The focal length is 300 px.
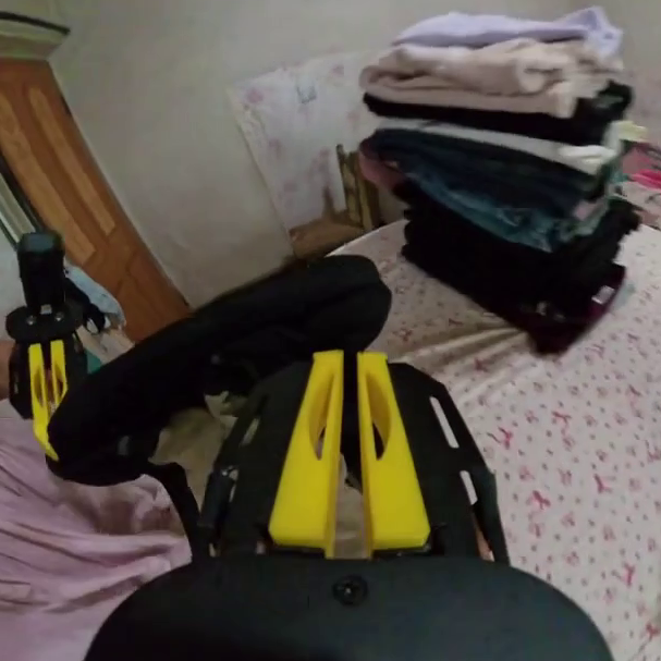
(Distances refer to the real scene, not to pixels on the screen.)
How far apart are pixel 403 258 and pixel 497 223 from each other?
31.4cm

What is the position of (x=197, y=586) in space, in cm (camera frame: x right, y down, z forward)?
(-2.6, 4.7, 4.1)

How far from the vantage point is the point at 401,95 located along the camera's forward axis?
41.4 centimetres

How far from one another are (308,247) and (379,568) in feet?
6.093

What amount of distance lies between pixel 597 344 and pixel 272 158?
2.042 meters

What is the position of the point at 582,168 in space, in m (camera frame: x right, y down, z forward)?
(0.296, -0.202, 0.261)

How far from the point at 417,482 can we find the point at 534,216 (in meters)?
0.478

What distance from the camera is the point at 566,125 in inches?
9.43

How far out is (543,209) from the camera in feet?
1.175

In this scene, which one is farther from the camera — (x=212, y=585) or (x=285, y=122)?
(x=285, y=122)

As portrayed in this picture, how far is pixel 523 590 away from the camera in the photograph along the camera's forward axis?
3.7cm

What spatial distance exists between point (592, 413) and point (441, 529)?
54.0 cm

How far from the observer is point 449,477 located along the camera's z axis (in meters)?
0.066

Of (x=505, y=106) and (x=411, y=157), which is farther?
(x=411, y=157)

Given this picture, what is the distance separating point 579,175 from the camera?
28.0 centimetres

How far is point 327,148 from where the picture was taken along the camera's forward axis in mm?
1948

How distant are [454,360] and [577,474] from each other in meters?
0.291

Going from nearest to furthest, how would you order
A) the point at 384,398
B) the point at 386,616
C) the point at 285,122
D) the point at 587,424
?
the point at 386,616 → the point at 384,398 → the point at 587,424 → the point at 285,122

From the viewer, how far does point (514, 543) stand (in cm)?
30.4

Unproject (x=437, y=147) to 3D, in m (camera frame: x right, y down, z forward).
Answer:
(0.171, -0.303, 0.436)

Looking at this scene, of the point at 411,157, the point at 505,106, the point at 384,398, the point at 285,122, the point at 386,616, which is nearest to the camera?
the point at 386,616

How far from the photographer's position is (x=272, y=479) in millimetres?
69
